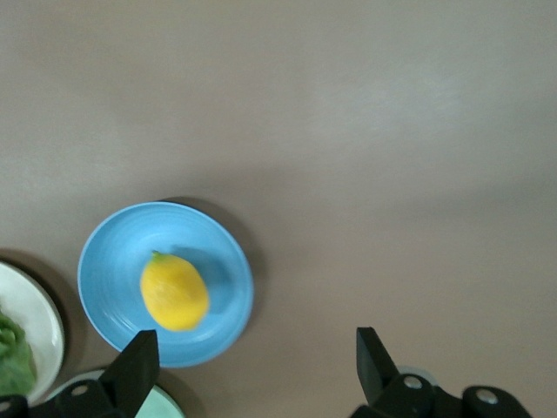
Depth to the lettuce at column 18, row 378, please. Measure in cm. It's roughly 40.2 centimeters from the lens.
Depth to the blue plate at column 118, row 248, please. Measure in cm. It's roughly 38.3 centimeters from the lens.
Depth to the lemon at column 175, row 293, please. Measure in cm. It's roughly 33.5 centimeters from the lens.
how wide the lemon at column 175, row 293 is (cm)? Maybe 7.7 centimeters.
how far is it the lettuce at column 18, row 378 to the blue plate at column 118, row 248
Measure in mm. ~206 millimeters
